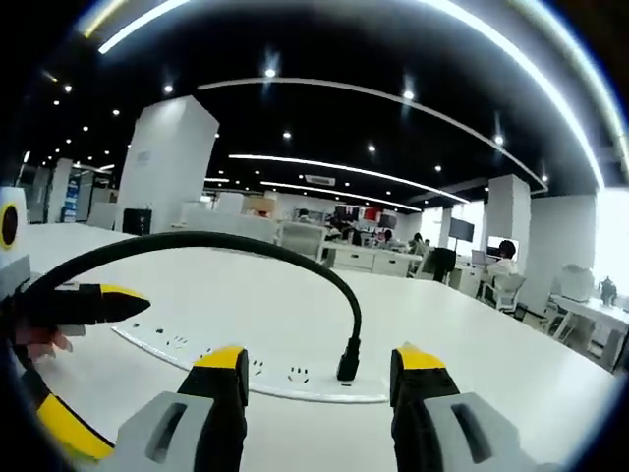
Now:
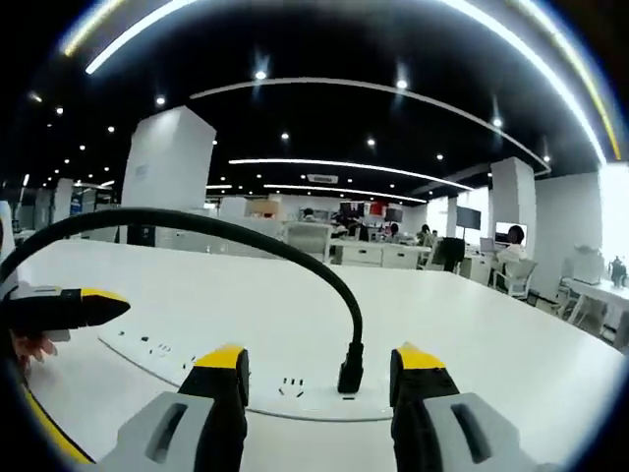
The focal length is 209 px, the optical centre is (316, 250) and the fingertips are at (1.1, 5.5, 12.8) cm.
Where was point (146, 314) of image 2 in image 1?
[162, 307]
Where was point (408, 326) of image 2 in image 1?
[399, 331]
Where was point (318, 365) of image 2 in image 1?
[319, 356]
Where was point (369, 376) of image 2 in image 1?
[365, 368]
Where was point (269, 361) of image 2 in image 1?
[277, 352]
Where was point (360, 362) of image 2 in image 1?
[356, 354]
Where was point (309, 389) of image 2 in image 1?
[313, 377]
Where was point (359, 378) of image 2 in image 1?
[355, 368]
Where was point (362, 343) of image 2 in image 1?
[359, 339]
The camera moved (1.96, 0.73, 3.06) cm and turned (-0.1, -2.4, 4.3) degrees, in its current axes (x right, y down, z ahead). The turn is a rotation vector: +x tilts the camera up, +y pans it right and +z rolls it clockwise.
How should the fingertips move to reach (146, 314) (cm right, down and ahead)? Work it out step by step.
Match in image 1: (162, 307)
Lens distortion: too large to triangulate
Estimated depth ≈ 21.3 cm
Right of the camera ≈ -24.1 cm
Down from the camera ≈ 9.1 cm
From the fingertips = (right, down, depth) - fingertips = (-24.1, 9.1, 21.3) - (1.1, 5.5, 12.8) = (-25.2, 3.6, 8.5) cm
Would the fingertips close on that exact spot? no
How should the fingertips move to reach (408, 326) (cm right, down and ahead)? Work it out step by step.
Match in image 1: (399, 331)
Lens distortion: too large to triangulate
Estimated depth ≈ 27.2 cm
Right of the camera ≈ 13.5 cm
Down from the camera ≈ 11.3 cm
From the fingertips = (right, down, depth) - fingertips = (13.5, 11.3, 27.2) - (1.1, 5.5, 12.8) = (12.4, 5.8, 14.4) cm
Would the fingertips close on that exact spot? no
